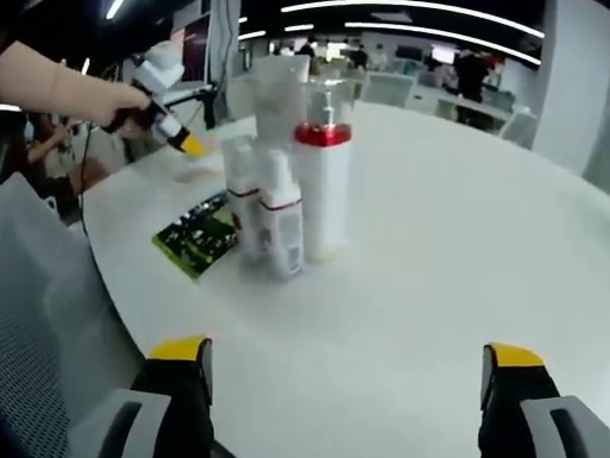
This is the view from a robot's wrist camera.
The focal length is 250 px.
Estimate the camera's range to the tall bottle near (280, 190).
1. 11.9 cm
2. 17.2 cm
2
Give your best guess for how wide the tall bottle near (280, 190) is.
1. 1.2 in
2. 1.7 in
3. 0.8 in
1
